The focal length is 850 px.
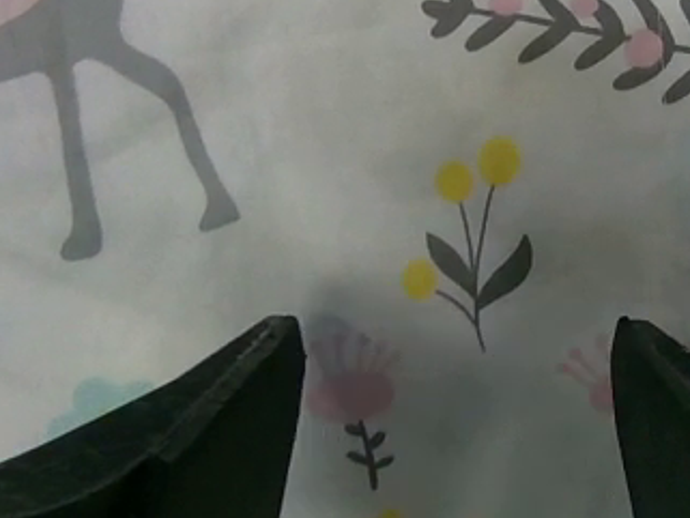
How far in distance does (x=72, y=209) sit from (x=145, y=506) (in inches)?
3.63

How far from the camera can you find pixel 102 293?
0.535 feet

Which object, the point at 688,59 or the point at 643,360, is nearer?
the point at 643,360

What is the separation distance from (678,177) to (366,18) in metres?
0.063

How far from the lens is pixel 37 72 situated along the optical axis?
15.8cm

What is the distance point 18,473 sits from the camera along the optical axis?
84mm

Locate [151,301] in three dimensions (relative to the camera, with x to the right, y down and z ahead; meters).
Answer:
(-0.035, 0.008, 0.162)

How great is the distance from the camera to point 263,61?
0.152 m

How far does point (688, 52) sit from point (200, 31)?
0.087 metres

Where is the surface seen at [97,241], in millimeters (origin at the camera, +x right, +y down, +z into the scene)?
(-45, -3, 162)

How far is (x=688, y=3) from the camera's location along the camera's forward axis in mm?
142

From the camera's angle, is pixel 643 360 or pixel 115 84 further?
pixel 115 84

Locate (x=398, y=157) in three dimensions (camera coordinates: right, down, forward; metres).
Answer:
(0.010, -0.018, 0.152)

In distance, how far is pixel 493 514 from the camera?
16.1 centimetres

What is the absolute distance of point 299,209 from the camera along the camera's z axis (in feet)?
0.511

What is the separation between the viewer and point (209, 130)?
0.511 feet

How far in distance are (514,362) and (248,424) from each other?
0.060m

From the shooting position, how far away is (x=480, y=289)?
154 millimetres

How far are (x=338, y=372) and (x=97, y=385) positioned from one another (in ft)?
0.148

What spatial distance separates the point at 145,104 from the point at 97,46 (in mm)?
13

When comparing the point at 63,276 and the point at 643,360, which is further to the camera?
the point at 63,276
